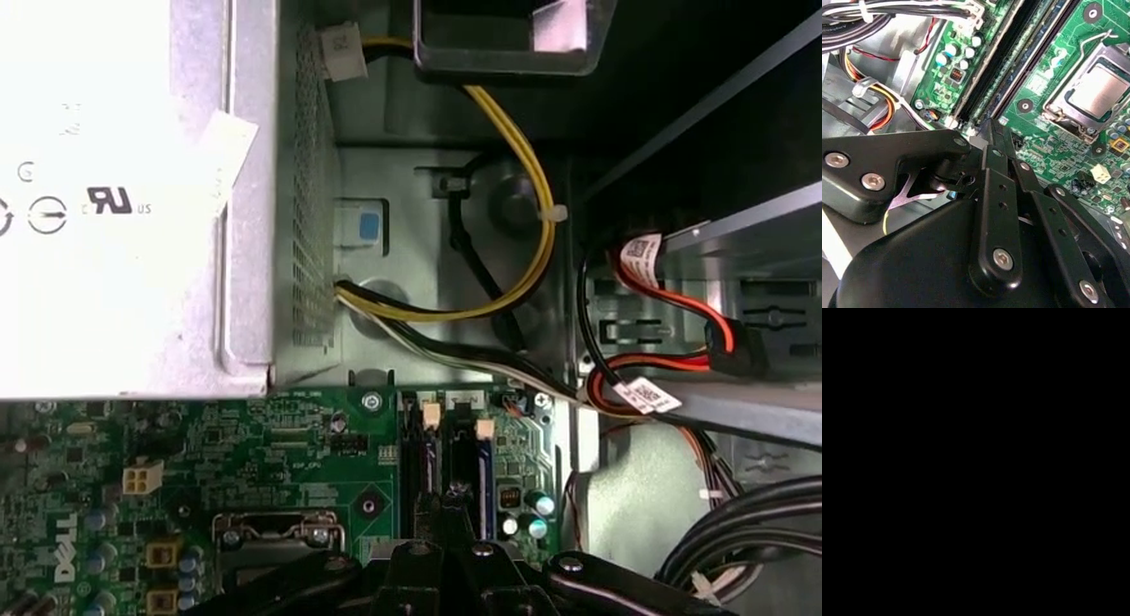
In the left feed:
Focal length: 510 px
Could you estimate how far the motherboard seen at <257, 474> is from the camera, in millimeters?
Somewhere near 211 mm.

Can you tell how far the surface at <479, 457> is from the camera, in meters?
Its depth is about 0.201 m.

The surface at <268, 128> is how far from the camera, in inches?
Roughly 3.0 in.

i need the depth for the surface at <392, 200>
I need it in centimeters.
Somewhere near 23.4 cm.

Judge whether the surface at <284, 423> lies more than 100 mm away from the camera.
yes

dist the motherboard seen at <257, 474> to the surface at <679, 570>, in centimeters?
They're about 16.3 cm apart.

